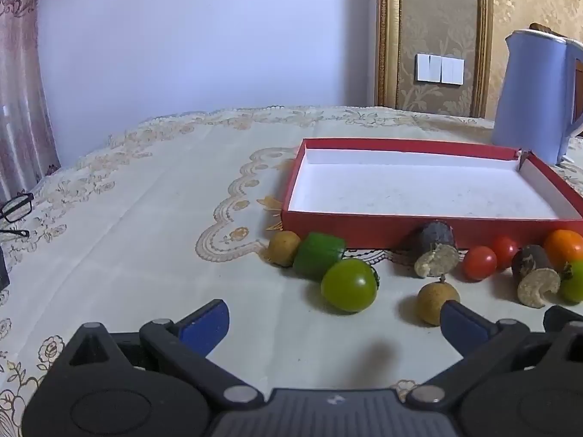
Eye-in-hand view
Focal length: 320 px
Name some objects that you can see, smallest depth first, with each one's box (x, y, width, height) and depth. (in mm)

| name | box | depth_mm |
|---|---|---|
| brown longan fruit | [416, 280, 44, 47] | 185 |
| dark brown root piece | [512, 244, 48, 64] | 190 |
| green tomato | [321, 258, 57, 55] | 191 |
| green cucumber piece | [293, 232, 52, 49] | 218 |
| dark brown root piece | [414, 221, 46, 57] | 220 |
| red cherry tomato | [462, 246, 35, 35] | 221 |
| red cherry tomato | [491, 236, 28, 35] | 231 |
| brown longan fruit | [266, 231, 35, 36] | 231 |
| white light switch | [416, 53, 14, 28] | 886 |
| white light switch | [428, 55, 14, 28] | 892 |
| white light switch | [441, 57, 23, 28] | 917 |

